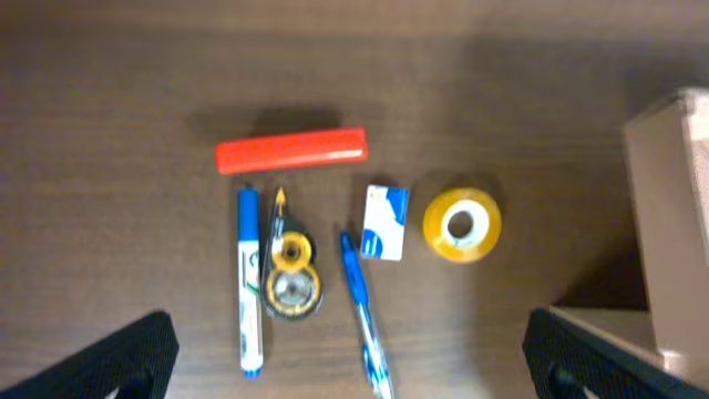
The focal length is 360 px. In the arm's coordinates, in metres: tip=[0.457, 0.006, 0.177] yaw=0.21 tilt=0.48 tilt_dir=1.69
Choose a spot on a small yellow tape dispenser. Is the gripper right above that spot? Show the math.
Small yellow tape dispenser: pixel (290, 275)
Where the gripper would land: (341, 249)
Offset right in the picture ≈ -0.038 m
Offset up in the picture ≈ -0.020 m
Picture right, in the arm's axes = (cos(yaw), sin(yaw)) = (cos(0.21), sin(0.21)) = (0.978, 0.208)
Picture up, in the arm's axes = (-sin(yaw), cos(yaw)) = (-0.208, 0.978)
Move = offset right × picture right + offset up × picture up = -0.038 × (0.978, 0.208) + (-0.020) × (-0.208, 0.978) = (-0.033, -0.027) m
New position = tip + move = (0.457, 0.006) + (-0.033, -0.027) = (0.424, -0.021) m
Length of the move = √((-0.033)² + (-0.027)²) = 0.043 m
Lined up (within 0.02 m)? 0.043 ≥ 0.02, so no
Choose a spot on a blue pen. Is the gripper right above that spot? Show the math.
Blue pen: pixel (360, 305)
Where the gripper would land: (341, 249)
Offset right in the picture ≈ 0.015 m
Offset up in the picture ≈ -0.043 m
Picture right, in the arm's axes = (cos(yaw), sin(yaw)) = (cos(0.21), sin(0.21)) = (0.978, 0.208)
Picture up, in the arm's axes = (-sin(yaw), cos(yaw)) = (-0.208, 0.978)
Move = offset right × picture right + offset up × picture up = 0.015 × (0.978, 0.208) + (-0.043) × (-0.208, 0.978) = (0.024, -0.039) m
New position = tip + move = (0.457, 0.006) + (0.024, -0.039) = (0.481, -0.033) m
Length of the move = √(0.024² + (-0.039)²) = 0.046 m
Lined up (within 0.02 m)? 0.046 ≥ 0.02, so no
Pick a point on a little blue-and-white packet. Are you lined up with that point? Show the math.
Little blue-and-white packet: pixel (386, 222)
Where the gripper would land: (341, 249)
Offset right in the picture ≈ 0.032 m
Offset up in the picture ≈ 0.021 m
Picture right, in the arm's axes = (cos(yaw), sin(yaw)) = (cos(0.21), sin(0.21)) = (0.978, 0.208)
Picture up, in the arm's axes = (-sin(yaw), cos(yaw)) = (-0.208, 0.978)
Move = offset right × picture right + offset up × picture up = 0.032 × (0.978, 0.208) + 0.021 × (-0.208, 0.978) = (0.027, 0.027) m
New position = tip + move = (0.457, 0.006) + (0.027, 0.027) = (0.484, 0.033) m
Length of the move = √(0.027² + 0.027²) = 0.038 m
Lined up (within 0.02 m)? 0.038 ≥ 0.02, so no
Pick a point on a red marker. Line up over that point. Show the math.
Red marker: pixel (290, 152)
Where the gripper would land: (341, 249)
Offset right in the picture ≈ -0.036 m
Offset up in the picture ≈ 0.069 m
Picture right, in the arm's axes = (cos(yaw), sin(yaw)) = (cos(0.21), sin(0.21)) = (0.978, 0.208)
Picture up, in the arm's axes = (-sin(yaw), cos(yaw)) = (-0.208, 0.978)
Move = offset right × picture right + offset up × picture up = -0.036 × (0.978, 0.208) + 0.069 × (-0.208, 0.978) = (-0.050, 0.060) m
New position = tip + move = (0.457, 0.006) + (-0.050, 0.060) = (0.407, 0.066) m
Length of the move = √((-0.050)² + 0.060²) = 0.078 m
Lined up before moving (within 0.02 m)? 0.078 ≥ 0.02, so no
